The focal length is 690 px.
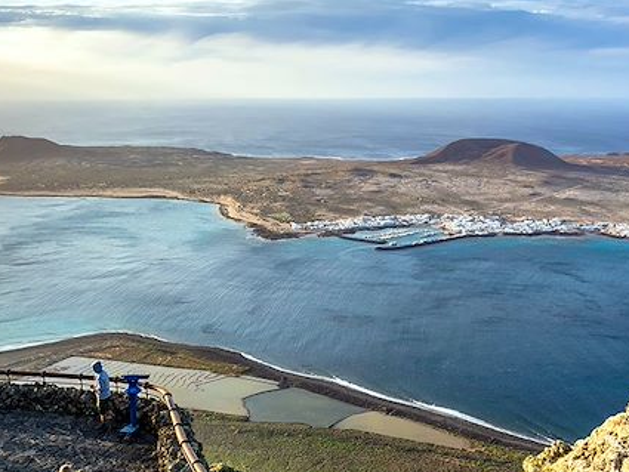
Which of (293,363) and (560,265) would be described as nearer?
(293,363)

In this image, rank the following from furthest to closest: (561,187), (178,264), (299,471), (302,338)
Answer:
(561,187)
(178,264)
(302,338)
(299,471)

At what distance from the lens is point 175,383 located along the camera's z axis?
2879 cm

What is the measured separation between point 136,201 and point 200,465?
2525 inches

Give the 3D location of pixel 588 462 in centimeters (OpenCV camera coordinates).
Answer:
(196, 162, 503)

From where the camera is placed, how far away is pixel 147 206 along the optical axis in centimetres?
6943

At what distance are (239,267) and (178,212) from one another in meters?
21.2

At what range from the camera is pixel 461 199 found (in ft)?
229

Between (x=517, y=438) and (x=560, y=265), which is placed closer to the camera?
(x=517, y=438)

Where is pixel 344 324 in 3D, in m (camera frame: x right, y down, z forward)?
(1.54, 4.60, 36.21)

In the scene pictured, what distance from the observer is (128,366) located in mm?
30517

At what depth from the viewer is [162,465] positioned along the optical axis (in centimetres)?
1109

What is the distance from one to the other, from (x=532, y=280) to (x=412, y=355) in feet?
51.4

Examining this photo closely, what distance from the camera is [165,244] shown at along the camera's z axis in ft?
175

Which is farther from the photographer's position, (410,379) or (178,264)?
(178,264)

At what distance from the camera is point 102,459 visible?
11448 millimetres

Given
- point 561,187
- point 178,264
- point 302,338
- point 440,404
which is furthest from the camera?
point 561,187

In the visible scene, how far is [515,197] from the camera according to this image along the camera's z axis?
7132cm

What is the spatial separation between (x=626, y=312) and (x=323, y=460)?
24.0m

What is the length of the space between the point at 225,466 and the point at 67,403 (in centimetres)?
320

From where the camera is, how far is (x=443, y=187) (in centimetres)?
7553

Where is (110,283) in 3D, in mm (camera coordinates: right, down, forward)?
(-12621, 2900, 42925)

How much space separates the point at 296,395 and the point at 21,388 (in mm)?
15980
